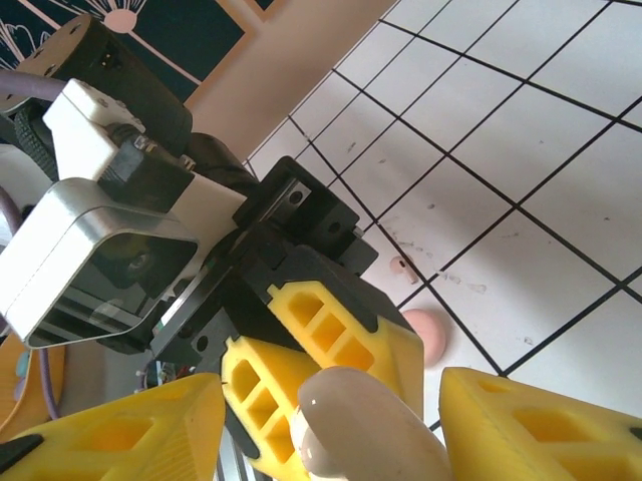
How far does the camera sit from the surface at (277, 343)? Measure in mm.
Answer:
153
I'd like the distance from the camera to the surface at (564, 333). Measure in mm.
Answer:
273
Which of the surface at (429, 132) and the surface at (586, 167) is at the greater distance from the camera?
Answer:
surface at (429, 132)
